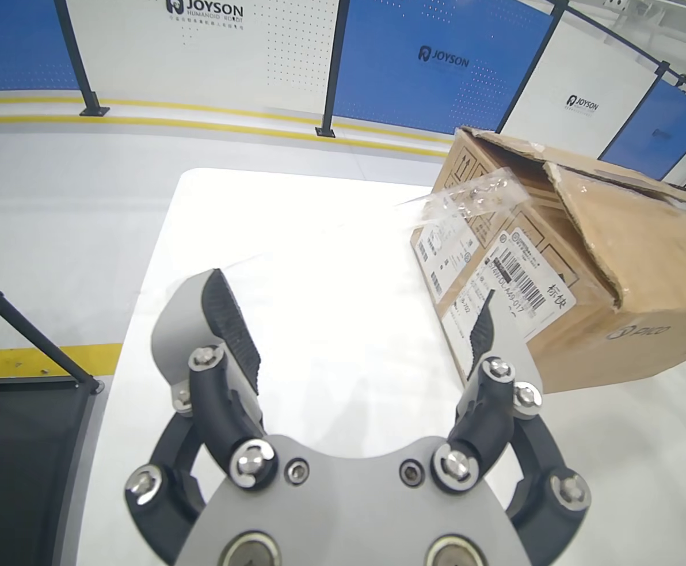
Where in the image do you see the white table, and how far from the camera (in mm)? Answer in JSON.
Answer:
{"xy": [299, 235], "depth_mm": 372}

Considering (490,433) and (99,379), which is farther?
(99,379)

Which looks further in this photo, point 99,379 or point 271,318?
point 99,379

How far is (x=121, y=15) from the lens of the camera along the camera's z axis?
136.0cm

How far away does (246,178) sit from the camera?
429 millimetres

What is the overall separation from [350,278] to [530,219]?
197 millimetres

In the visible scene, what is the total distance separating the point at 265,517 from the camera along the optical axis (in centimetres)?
5.2

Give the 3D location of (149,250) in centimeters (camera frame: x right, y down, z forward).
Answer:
(-74.6, -12.6, 105.4)

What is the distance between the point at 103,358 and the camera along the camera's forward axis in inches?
30.54

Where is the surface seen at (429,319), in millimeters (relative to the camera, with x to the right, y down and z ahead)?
(102, 43, 320)

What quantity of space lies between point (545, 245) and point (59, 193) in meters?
1.710

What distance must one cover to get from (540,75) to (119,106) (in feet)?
9.962

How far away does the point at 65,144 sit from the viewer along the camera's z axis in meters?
1.362

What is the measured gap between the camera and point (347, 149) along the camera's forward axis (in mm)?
1965

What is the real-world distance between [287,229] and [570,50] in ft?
9.441

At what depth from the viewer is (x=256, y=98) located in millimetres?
1843

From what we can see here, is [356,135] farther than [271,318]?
Yes

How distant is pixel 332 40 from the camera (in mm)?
1636
